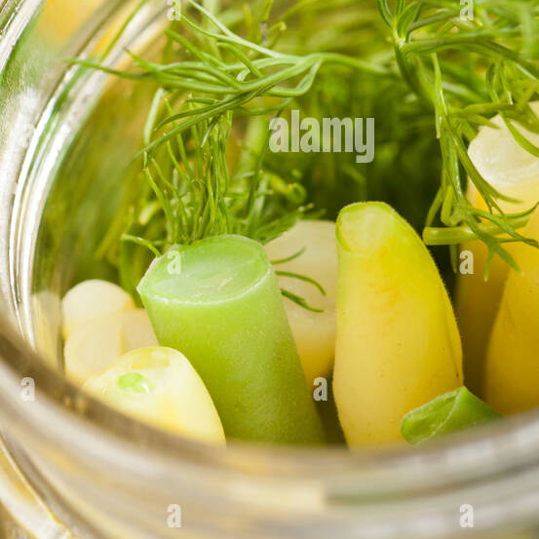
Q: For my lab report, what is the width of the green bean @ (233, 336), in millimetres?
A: 8 mm
